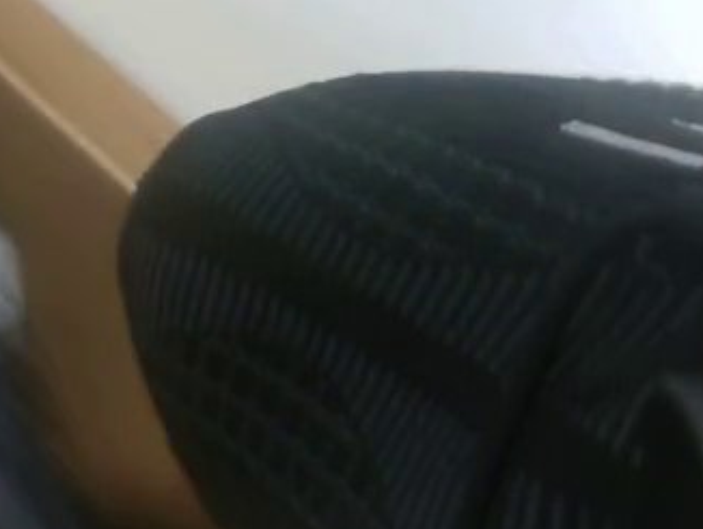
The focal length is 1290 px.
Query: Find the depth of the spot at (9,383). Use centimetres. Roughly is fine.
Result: 41 centimetres
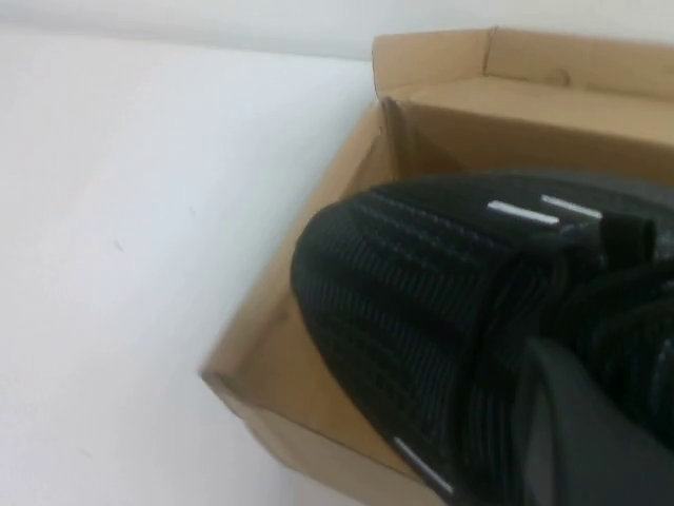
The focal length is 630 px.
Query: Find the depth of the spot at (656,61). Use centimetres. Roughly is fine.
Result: 49 centimetres
